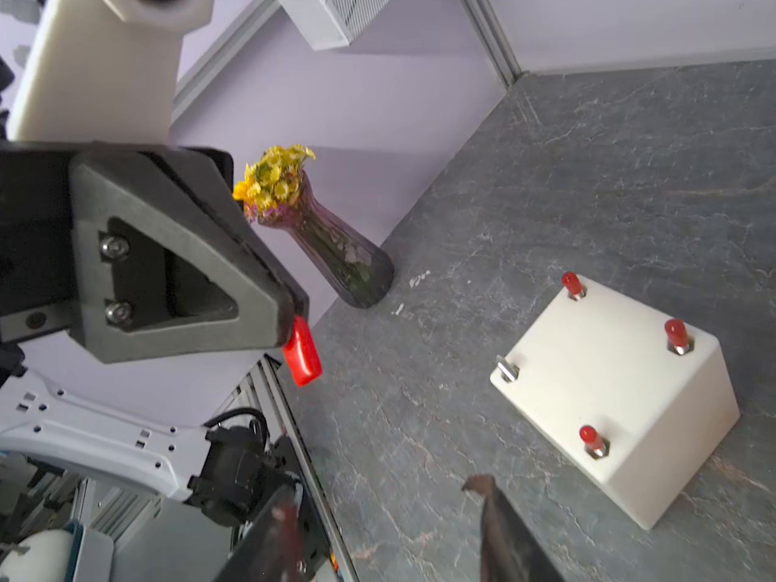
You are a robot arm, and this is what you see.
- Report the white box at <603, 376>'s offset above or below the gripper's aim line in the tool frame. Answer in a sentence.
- The gripper's vertical error to the white box at <603, 376>, expressed in its own frame, is 8.8 cm down.
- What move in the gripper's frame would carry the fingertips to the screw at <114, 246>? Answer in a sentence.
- The TCP reaches the screw at <114, 246> after a tool-frame translation of 7.9 cm left, 4.3 cm up and 4.7 cm forward.
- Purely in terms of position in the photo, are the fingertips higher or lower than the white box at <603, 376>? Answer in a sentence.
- The fingertips are lower in the photo.
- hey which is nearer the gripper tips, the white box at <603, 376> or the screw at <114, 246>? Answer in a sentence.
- Of the white box at <603, 376> and the screw at <114, 246>, the one closer to the gripper's fingertips is the screw.
